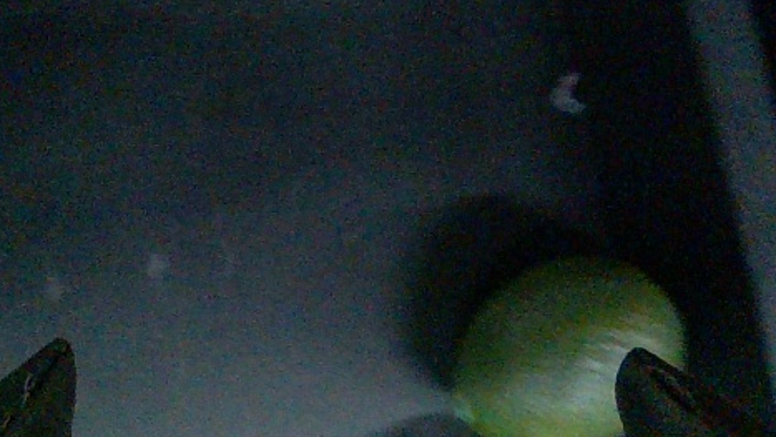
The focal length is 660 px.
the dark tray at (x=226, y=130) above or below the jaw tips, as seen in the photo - above
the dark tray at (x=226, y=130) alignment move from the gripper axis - 34 millimeters to the left, 30 millimeters down
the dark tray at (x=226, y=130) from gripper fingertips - 173 millimeters
